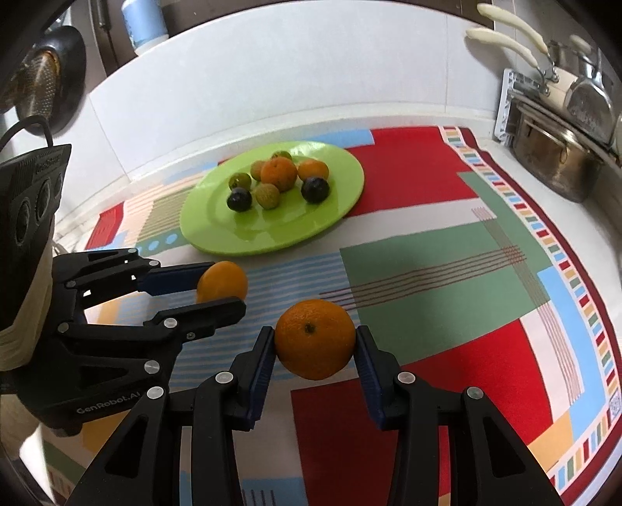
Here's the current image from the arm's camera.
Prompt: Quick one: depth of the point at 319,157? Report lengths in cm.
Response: 28.9 centimetres.

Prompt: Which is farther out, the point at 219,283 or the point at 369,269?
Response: The point at 369,269.

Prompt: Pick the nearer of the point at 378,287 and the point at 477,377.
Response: The point at 477,377.

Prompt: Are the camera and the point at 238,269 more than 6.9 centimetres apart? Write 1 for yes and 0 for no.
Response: 1

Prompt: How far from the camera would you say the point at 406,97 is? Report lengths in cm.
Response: 29.7 centimetres.

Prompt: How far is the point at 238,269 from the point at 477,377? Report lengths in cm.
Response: 17.7 centimetres.

